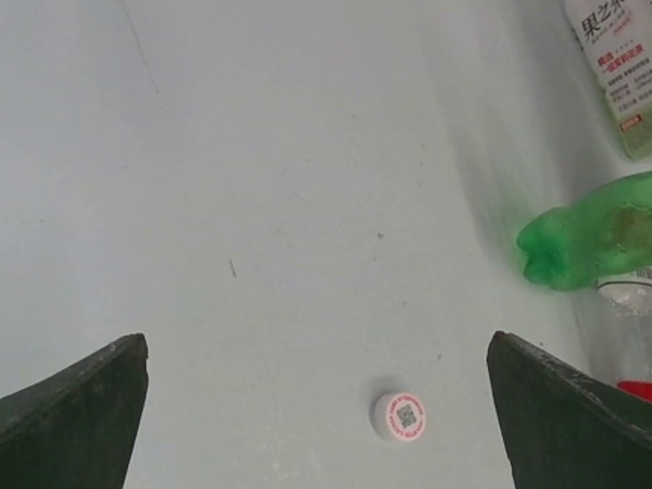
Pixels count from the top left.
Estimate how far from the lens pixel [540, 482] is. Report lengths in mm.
roughly 112 millimetres
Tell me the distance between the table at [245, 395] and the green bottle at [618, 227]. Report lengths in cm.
roughly 24.5 centimetres
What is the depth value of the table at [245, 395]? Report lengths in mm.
roughly 307 millimetres
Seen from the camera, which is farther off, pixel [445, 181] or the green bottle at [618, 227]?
pixel [445, 181]
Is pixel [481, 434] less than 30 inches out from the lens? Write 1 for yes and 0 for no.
1
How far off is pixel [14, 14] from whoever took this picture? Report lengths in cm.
roughly 31.9 centimetres
